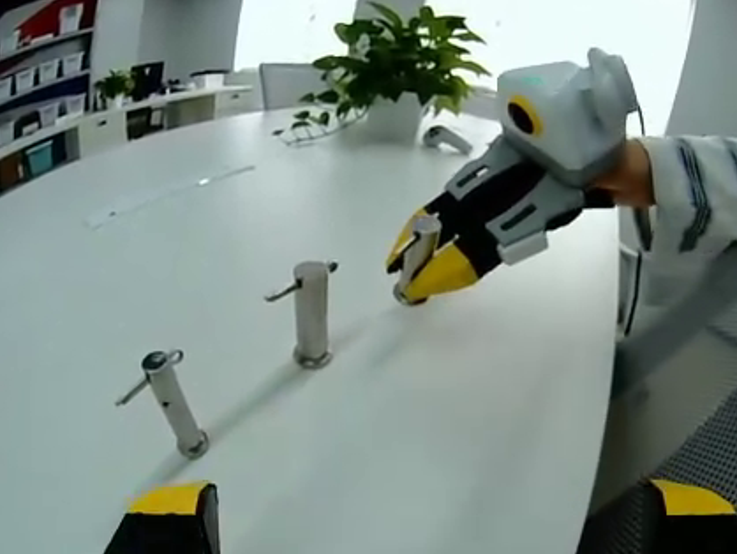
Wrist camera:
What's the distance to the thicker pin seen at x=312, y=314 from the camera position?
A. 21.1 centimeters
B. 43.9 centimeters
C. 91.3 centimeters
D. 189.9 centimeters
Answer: A.
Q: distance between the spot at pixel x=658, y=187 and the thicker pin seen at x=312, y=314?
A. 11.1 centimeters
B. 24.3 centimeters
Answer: B.
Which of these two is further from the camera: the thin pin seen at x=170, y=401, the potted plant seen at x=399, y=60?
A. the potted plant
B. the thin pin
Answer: A.
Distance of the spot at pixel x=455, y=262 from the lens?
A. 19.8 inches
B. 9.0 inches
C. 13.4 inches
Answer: B.
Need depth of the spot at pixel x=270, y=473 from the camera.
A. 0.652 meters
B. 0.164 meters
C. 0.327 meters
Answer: B.
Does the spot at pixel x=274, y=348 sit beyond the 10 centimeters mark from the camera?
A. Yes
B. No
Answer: A.
